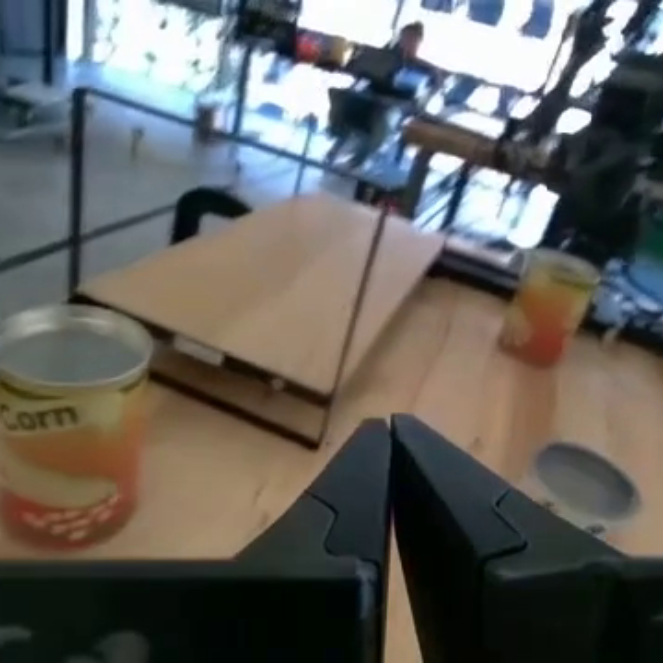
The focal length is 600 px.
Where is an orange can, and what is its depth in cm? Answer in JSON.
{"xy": [65, 350], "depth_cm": 27.3}
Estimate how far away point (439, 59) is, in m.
3.464
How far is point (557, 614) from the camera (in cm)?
4.5
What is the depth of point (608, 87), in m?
0.528
